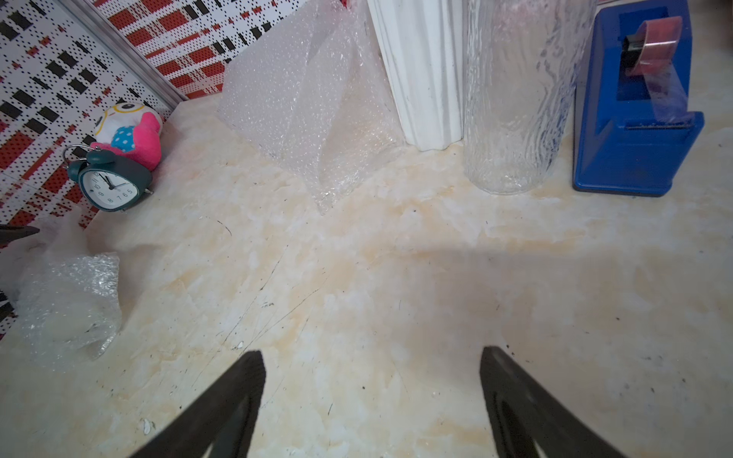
Which half of the photo could you skip when looking for the blue tape dispenser located at x=635, y=118, left or right? left
Would a block dropped immediately to the image-right of the tall white ribbed vase located at x=419, y=71 crowd the space between the tall white ribbed vase located at x=419, y=71 and the blue tape dispenser located at x=635, y=118? yes
